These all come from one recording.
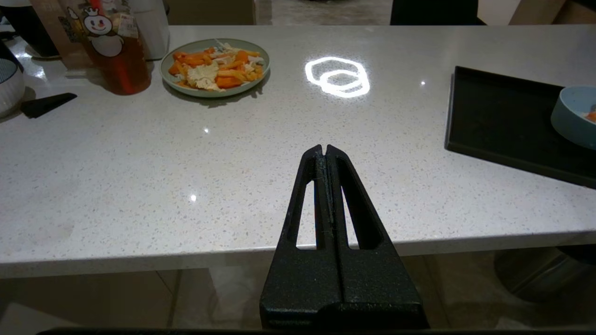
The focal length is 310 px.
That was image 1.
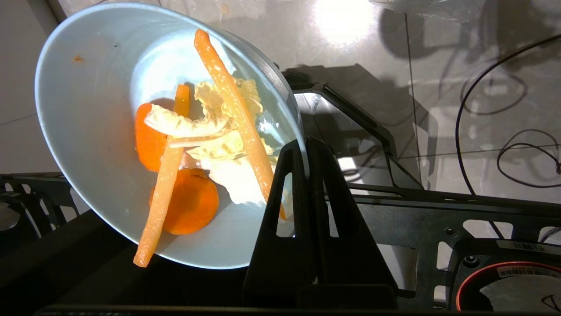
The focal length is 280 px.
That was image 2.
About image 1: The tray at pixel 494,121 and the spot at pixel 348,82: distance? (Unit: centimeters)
About 26.4 centimetres.

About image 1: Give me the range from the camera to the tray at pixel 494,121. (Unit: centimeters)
About 51.9 centimetres.

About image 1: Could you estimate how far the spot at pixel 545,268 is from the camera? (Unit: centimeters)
About 105.7 centimetres.

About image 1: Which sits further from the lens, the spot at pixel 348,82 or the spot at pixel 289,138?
The spot at pixel 348,82.

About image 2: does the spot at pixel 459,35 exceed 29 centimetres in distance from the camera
Yes.

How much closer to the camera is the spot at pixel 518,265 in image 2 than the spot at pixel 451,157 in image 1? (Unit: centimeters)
24.4 centimetres.

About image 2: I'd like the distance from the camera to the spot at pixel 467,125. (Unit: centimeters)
About 68.5 centimetres.

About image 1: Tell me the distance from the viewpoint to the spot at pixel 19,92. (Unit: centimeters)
About 50.1 centimetres.

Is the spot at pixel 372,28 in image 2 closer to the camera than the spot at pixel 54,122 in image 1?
No.

